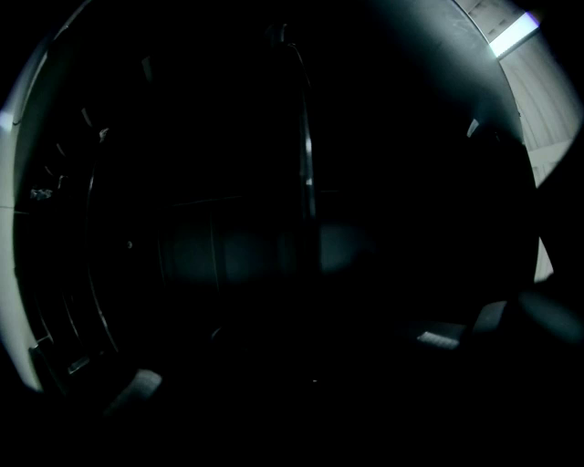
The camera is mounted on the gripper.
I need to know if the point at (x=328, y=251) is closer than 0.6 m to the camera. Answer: yes
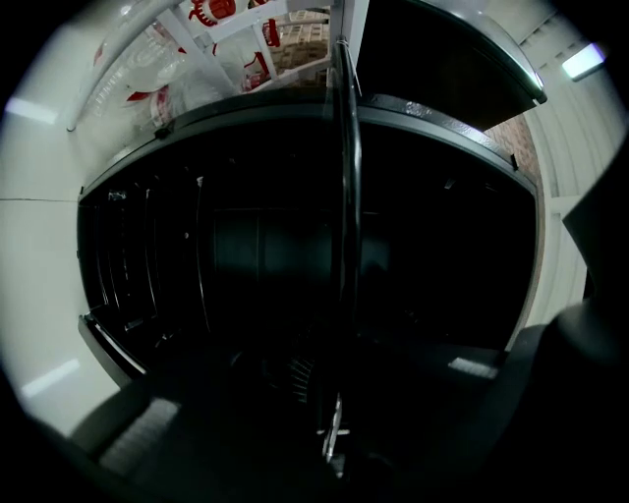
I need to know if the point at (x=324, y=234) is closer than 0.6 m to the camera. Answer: yes
